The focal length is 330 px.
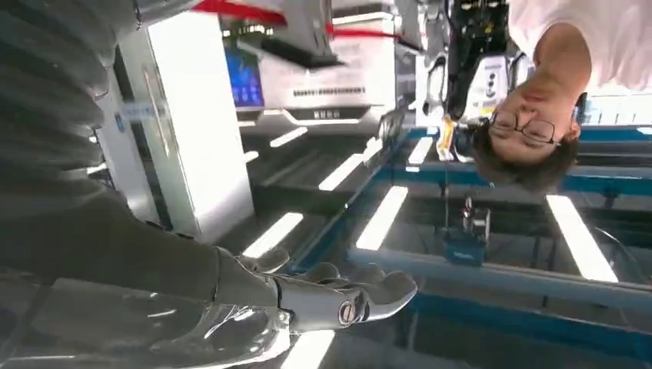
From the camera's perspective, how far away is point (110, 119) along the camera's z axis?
3273 millimetres

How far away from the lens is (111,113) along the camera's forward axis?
324.9cm

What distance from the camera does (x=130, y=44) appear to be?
288.2 centimetres
